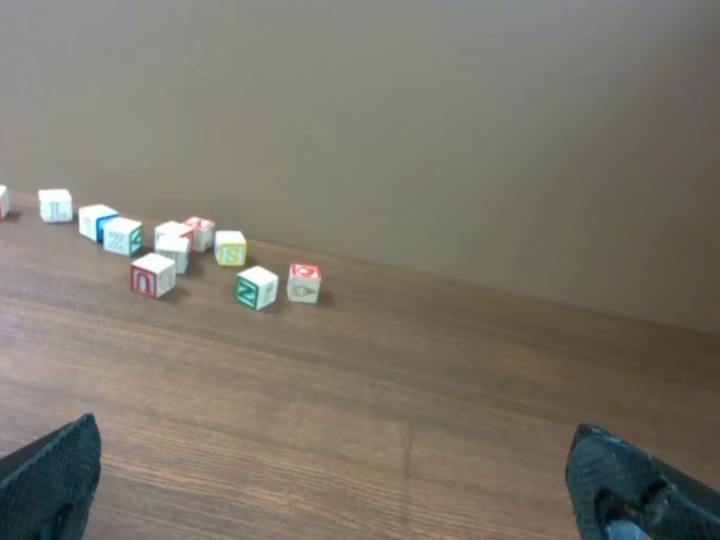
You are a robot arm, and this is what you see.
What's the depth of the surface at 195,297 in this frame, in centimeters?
46.8
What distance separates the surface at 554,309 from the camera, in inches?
24.5
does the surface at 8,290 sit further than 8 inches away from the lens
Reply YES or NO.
YES
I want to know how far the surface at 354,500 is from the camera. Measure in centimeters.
30.1
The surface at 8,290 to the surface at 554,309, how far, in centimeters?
59.4
